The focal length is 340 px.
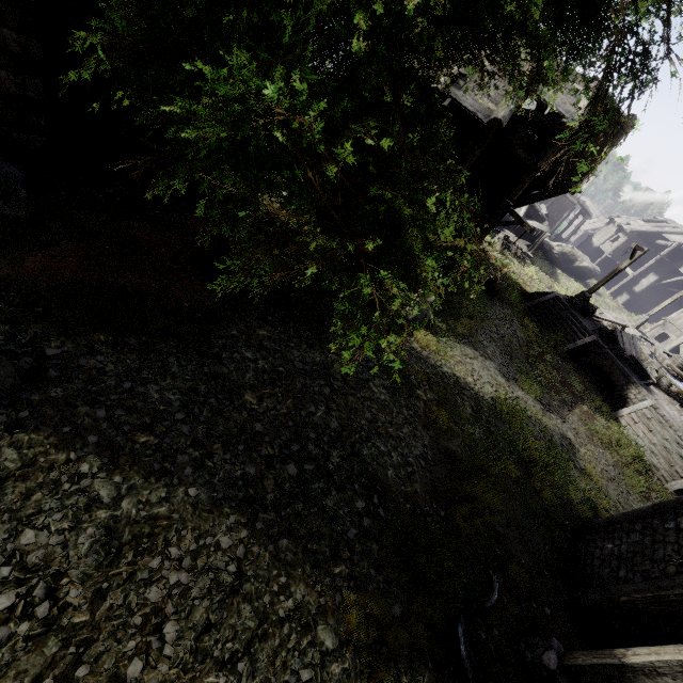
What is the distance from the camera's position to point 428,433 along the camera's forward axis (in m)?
9.45

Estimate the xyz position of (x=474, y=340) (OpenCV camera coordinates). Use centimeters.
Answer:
(607, -2, 1561)

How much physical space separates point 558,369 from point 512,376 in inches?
196

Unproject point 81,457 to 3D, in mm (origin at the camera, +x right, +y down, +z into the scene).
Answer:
(-3864, 1722, 5078)

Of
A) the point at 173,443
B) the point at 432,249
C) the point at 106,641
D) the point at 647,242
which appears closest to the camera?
the point at 432,249

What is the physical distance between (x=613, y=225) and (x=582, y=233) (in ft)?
145

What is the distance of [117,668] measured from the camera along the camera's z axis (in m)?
3.83

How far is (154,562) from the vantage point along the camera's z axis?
461 centimetres

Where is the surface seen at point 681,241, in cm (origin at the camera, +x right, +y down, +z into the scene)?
(3496, -1026, 3512)

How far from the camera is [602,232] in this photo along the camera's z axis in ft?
137

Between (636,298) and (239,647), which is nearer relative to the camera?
(239,647)

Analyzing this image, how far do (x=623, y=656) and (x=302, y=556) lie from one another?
5032 millimetres

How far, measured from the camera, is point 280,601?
16.5 ft

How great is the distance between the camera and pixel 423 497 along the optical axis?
7824 millimetres

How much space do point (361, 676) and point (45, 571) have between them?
4.42 m

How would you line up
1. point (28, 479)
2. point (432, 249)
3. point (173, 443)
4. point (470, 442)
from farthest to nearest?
point (470, 442) → point (173, 443) → point (28, 479) → point (432, 249)

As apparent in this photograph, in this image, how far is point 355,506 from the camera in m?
6.76

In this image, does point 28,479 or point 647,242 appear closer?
point 28,479

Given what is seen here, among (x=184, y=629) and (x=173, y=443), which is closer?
(x=184, y=629)

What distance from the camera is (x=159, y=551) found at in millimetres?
4750

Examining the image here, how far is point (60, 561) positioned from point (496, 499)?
8.95m

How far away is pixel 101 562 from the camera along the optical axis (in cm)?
438

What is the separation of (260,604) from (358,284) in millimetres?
4979
